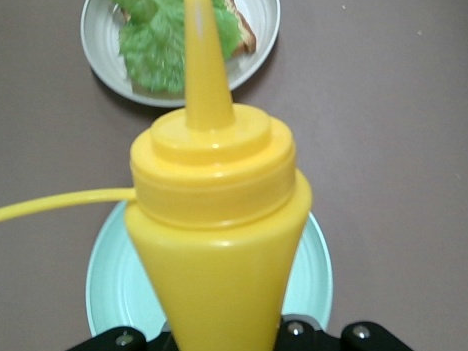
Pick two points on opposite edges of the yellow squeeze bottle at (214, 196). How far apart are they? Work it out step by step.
Real size ~ 3.9 cm
Edges: (133, 176), (305, 220)
Size in pixels = sqrt((305 - 133)**2 + (220 - 176)**2) = 178 px
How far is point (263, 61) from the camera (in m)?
0.36
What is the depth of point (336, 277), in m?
0.33
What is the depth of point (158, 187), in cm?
7.7
